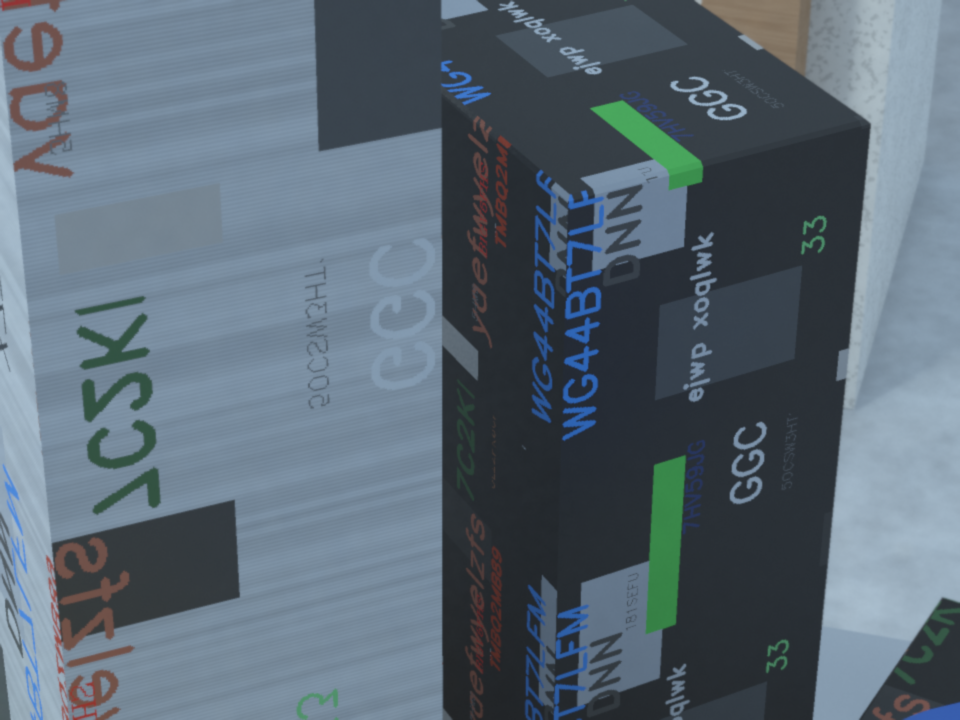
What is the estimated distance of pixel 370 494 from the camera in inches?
15.29

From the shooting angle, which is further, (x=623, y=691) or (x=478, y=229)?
(x=623, y=691)

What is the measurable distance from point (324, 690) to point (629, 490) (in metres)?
0.097

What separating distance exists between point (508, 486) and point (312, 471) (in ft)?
0.380

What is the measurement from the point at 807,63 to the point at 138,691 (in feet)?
6.333

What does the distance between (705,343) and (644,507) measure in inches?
1.37

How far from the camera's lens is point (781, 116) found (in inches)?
18.38

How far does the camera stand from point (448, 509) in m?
0.523

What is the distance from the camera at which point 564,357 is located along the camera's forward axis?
1.503 ft

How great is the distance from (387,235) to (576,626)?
147 mm

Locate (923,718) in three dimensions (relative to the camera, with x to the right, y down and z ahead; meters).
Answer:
(0.077, 0.063, 0.453)

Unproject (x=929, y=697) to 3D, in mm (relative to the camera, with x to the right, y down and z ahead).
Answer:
(105, 79, 608)

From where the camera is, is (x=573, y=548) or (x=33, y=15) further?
(x=573, y=548)

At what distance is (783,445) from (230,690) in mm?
142

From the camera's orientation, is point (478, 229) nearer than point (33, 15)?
No

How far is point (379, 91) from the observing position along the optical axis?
35.4 centimetres

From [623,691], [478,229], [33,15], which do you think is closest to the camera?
[33,15]

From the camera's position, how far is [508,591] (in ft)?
1.660

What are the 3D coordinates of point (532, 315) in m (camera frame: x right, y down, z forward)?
(0.009, -0.008, 0.465)

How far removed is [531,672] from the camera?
506 millimetres

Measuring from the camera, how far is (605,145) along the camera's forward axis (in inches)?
17.99

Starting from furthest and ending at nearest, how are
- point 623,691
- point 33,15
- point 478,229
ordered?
1. point 623,691
2. point 478,229
3. point 33,15

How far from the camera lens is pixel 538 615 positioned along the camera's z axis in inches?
19.53
